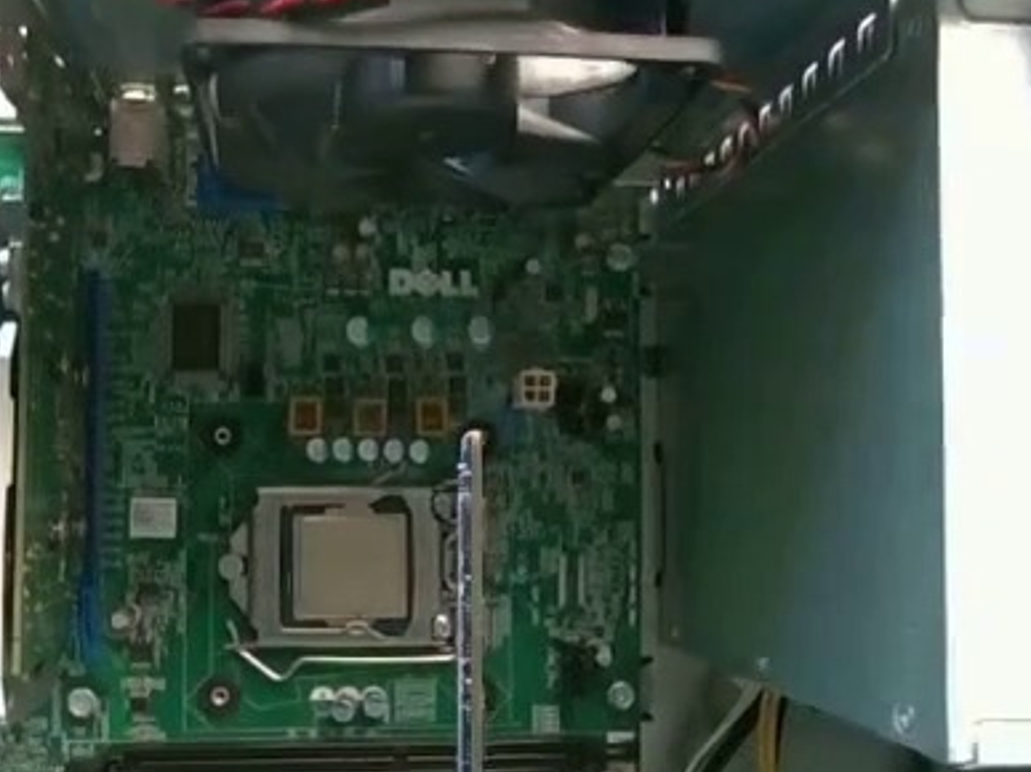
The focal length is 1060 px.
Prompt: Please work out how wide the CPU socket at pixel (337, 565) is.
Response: 0.062 metres

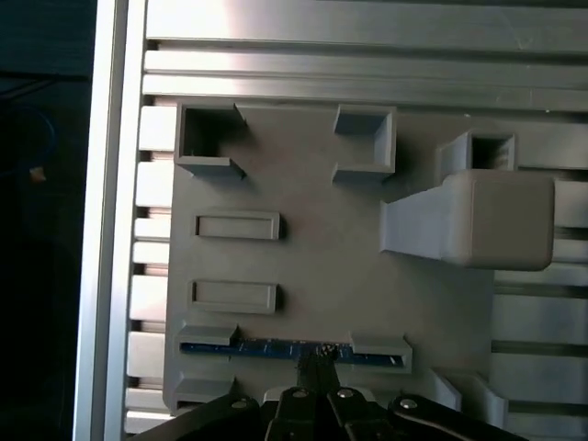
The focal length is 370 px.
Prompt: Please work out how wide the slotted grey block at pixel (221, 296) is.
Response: 0.019 metres

